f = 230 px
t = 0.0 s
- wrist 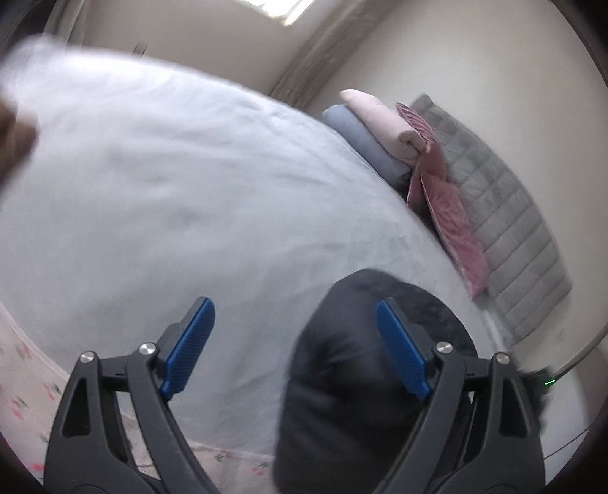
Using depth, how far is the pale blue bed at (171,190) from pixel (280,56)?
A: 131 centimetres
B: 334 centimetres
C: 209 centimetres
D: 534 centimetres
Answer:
C
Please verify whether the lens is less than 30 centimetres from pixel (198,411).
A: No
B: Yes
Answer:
B
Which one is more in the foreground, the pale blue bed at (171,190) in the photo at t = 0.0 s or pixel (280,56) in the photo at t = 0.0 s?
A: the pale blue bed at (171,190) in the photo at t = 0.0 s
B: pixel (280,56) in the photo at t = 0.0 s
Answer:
A
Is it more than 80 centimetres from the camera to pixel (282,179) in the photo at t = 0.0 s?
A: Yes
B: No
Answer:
B
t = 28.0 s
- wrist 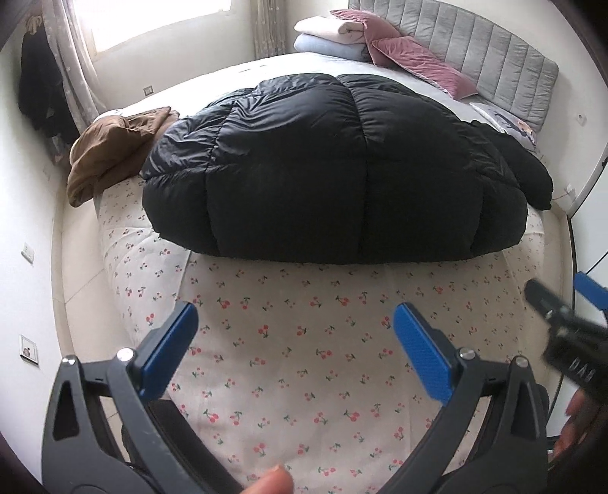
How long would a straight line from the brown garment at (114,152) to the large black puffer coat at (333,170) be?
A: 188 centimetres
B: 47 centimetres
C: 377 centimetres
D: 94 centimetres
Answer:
B
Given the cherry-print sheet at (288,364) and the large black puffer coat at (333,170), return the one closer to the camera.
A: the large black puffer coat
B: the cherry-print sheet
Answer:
A
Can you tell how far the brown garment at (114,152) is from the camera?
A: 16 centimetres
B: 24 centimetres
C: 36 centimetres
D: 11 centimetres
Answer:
C
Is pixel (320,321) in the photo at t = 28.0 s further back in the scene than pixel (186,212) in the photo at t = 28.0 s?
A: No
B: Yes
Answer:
B
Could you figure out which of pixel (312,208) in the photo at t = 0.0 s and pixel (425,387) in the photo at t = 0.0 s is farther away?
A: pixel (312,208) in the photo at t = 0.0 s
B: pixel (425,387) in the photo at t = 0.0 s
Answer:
A
